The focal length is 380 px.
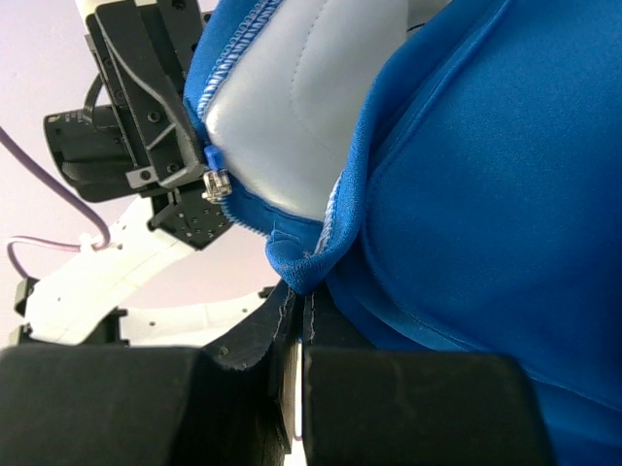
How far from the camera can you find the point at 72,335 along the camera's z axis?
38.7 centimetres

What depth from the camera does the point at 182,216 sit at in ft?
1.096

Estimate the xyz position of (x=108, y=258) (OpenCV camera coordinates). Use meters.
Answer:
(-0.196, 0.026, 0.353)

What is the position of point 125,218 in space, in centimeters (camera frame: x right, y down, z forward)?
(-17.6, -1.1, 34.7)

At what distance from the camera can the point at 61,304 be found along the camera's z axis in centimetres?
36.8

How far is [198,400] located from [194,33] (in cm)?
20.5

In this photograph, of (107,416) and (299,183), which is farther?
(299,183)

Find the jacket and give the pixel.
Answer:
(466,176)

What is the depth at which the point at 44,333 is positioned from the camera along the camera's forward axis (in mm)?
373

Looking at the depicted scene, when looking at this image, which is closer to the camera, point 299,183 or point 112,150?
point 299,183

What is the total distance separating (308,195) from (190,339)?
1.248 ft

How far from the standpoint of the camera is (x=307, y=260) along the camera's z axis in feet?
0.382

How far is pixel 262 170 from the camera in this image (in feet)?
0.509

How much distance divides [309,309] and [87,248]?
0.338 metres

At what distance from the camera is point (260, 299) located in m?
0.552

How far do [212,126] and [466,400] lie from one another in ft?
0.448

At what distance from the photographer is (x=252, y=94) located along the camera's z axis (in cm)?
14.5

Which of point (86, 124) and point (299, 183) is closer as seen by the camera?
point (299, 183)
